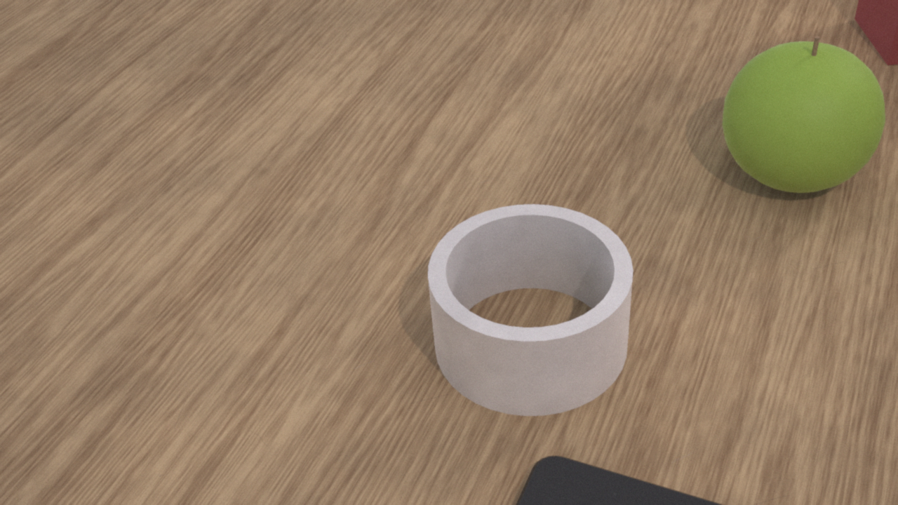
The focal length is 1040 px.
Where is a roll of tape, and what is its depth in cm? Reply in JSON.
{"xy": [530, 355], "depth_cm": 44.0}
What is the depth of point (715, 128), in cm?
62.4
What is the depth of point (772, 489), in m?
0.428
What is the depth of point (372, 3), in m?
0.772
